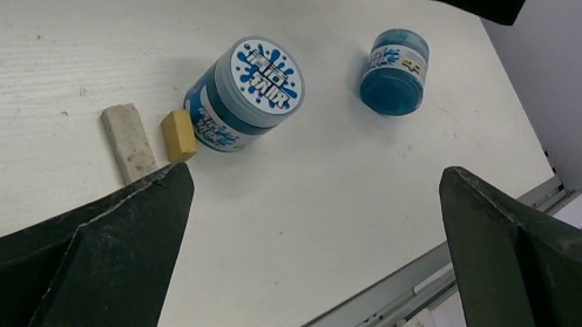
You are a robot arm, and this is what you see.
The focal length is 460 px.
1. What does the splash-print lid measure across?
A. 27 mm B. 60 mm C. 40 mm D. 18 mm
B. 60 mm
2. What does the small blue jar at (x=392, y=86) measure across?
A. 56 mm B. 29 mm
A. 56 mm
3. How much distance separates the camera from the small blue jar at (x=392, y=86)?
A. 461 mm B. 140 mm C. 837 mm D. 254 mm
A. 461 mm
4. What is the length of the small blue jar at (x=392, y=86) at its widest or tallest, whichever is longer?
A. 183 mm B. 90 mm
B. 90 mm
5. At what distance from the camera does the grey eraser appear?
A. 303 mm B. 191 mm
A. 303 mm
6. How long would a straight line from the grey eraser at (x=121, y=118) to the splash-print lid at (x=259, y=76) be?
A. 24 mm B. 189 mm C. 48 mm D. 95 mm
D. 95 mm
